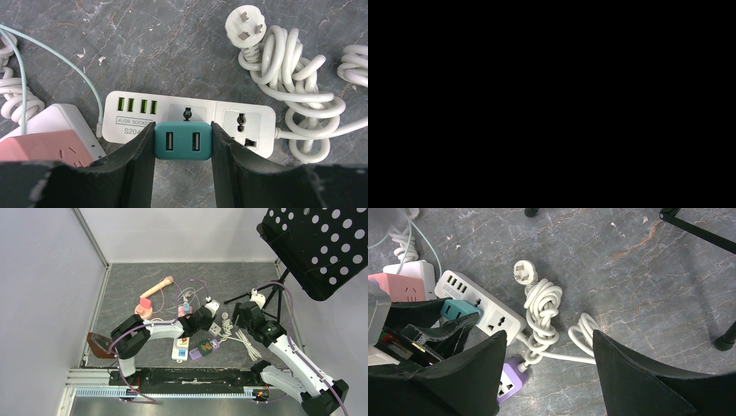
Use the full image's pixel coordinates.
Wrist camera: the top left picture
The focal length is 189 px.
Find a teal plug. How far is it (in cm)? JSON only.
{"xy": [182, 145], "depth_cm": 12.6}
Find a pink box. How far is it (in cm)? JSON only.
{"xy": [48, 148], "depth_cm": 13.3}
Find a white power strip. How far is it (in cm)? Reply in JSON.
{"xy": [132, 123], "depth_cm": 17.3}
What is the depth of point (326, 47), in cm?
20.4
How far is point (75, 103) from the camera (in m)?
0.21
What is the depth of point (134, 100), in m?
0.17
